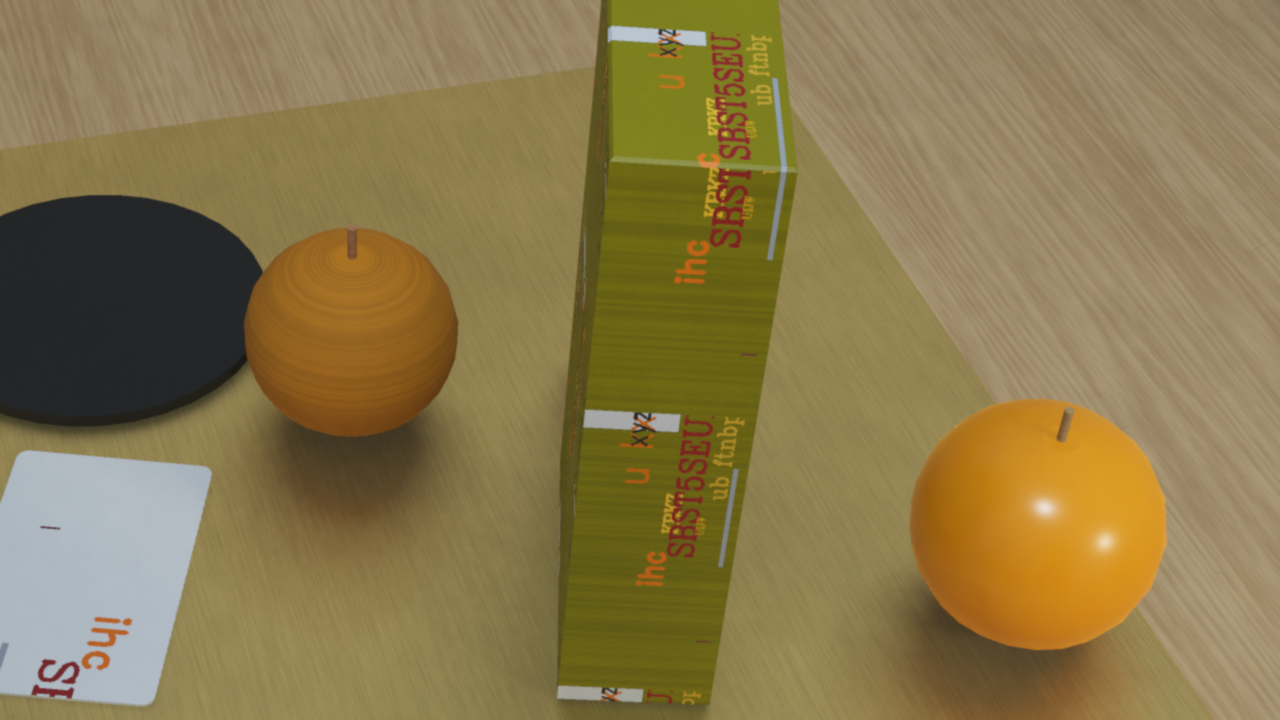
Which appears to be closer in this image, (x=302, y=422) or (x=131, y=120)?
(x=302, y=422)

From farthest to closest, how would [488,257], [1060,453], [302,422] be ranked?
[488,257], [302,422], [1060,453]

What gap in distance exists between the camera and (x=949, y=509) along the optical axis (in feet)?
1.945

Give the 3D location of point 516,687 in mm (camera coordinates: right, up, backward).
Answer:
(-32, -84, -596)

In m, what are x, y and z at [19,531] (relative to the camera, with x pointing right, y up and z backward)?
(-0.166, -0.046, -0.620)

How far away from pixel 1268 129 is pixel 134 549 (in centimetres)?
146.7

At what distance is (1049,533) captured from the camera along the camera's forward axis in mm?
580

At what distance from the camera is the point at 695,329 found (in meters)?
0.510

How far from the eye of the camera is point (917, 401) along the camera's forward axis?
2.269ft

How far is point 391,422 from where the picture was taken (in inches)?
25.23

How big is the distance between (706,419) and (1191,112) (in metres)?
1.475

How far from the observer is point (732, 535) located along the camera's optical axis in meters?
0.554

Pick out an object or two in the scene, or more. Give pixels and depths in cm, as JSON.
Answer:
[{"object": "box", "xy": [669, 339], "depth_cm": 51.2}]

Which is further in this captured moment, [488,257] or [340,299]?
[488,257]

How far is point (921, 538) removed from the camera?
603mm

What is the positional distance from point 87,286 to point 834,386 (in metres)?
0.226

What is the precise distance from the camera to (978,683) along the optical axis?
24.03 inches

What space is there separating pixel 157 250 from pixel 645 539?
22.6 cm
